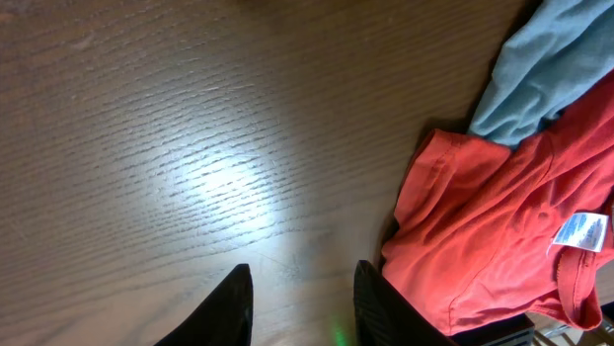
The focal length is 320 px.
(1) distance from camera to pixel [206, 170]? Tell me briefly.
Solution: Estimated at 0.191 m.
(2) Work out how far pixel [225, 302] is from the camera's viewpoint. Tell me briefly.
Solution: Looks like 0.069 m.
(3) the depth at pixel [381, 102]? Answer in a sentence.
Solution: Pixel [381, 102] sits about 0.194 m away.
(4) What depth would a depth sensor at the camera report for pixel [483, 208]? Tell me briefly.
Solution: Depth: 0.216 m.
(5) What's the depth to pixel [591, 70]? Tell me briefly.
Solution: Close to 0.188 m.
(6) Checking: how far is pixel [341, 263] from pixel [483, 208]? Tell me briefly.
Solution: approx 0.111 m
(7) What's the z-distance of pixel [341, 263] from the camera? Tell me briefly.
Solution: About 0.256 m from the camera.
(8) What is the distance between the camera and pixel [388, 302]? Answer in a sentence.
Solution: That's 0.069 m.
